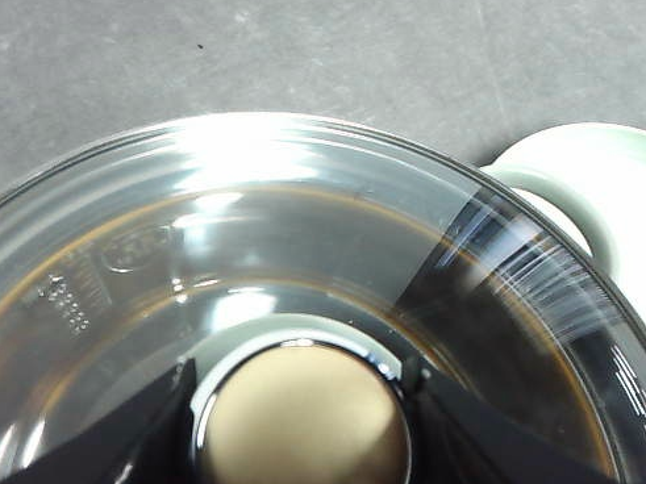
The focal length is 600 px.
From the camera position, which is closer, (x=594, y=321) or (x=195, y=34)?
(x=594, y=321)

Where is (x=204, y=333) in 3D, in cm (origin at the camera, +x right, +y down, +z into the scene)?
(-3.8, 2.9, 18.9)

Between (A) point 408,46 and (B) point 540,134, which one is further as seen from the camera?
(A) point 408,46

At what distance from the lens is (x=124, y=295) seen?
0.18 meters

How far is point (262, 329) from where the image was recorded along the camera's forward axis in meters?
0.15

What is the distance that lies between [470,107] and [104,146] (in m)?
0.29

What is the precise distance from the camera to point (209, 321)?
0.622ft

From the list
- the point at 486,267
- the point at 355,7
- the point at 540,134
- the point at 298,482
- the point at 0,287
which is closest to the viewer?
the point at 298,482

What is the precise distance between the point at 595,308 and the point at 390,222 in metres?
0.07

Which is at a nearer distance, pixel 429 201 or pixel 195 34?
pixel 429 201

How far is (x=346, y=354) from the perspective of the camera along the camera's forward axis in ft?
0.36

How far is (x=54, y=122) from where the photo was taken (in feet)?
1.18

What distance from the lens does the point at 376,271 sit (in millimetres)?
196

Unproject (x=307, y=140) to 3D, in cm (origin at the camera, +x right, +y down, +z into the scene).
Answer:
(-0.5, -3.2, 18.7)

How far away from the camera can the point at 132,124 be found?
36.8 cm

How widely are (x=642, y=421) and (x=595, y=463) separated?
0.02m

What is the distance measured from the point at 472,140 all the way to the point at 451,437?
32.2cm

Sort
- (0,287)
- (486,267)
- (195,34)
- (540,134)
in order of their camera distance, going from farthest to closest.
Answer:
(195,34), (540,134), (486,267), (0,287)

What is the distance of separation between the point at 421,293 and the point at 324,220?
0.04 meters

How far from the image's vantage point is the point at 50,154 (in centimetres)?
34.9

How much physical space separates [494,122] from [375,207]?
0.797 ft

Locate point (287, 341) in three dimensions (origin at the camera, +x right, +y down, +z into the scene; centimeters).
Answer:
(-0.7, 1.8, 11.0)

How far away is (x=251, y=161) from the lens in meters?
0.18
